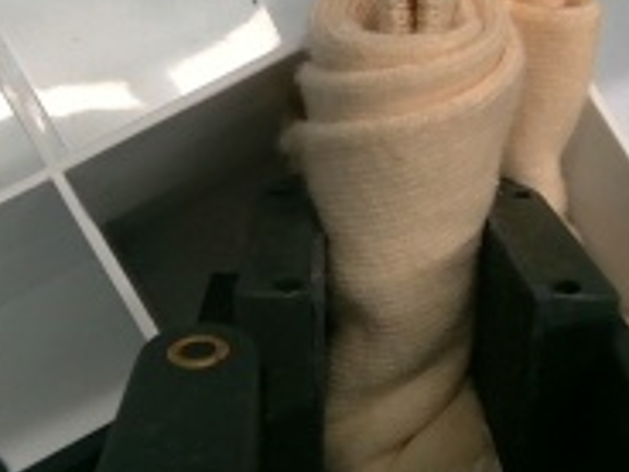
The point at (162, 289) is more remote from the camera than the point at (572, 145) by 4.1 cm.
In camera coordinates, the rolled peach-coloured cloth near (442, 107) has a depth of 7.2 cm.
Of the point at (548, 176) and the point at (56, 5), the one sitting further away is the point at (56, 5).
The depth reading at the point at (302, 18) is 14.4 cm.
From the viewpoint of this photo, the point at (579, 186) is 10.1 cm away.
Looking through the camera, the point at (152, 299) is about 13.1 cm away.
